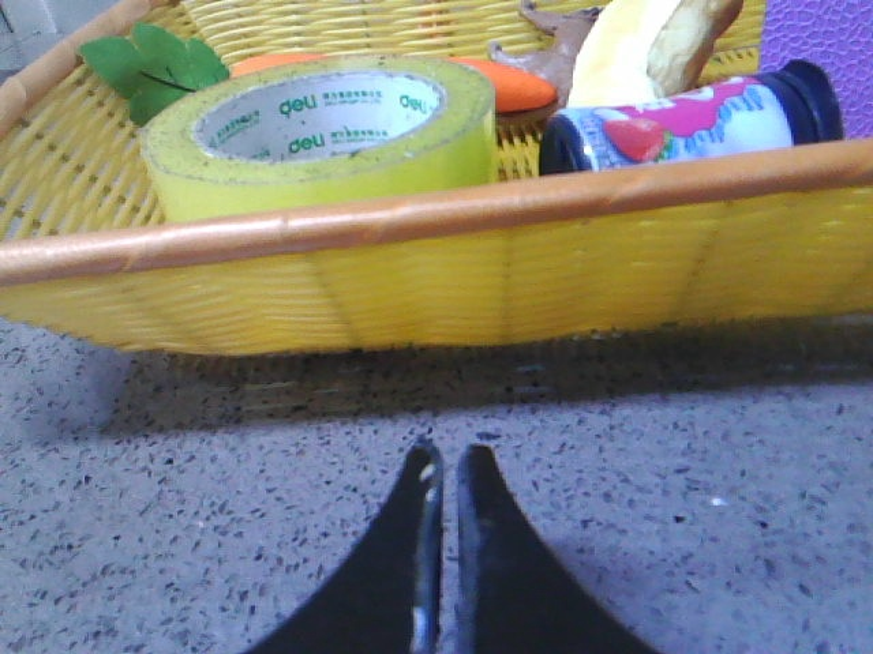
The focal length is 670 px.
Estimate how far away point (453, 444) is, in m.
0.174
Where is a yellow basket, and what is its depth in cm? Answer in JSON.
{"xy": [450, 273], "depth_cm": 15.1}
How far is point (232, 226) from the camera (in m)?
0.137
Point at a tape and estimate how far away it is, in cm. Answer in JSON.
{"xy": [321, 130], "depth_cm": 25.6}
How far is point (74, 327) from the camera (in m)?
0.170
